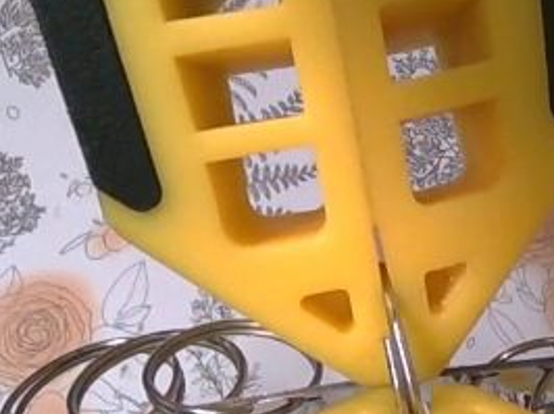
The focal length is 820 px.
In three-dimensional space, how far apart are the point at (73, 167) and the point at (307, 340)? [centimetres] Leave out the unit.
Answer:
26.0
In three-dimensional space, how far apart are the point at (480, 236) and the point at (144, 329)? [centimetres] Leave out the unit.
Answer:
23.9
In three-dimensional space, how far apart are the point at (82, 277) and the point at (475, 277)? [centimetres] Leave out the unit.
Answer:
24.9
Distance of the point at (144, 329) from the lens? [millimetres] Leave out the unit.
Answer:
312
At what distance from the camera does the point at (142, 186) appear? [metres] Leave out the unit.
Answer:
0.083
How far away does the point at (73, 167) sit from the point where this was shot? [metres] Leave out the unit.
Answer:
0.336
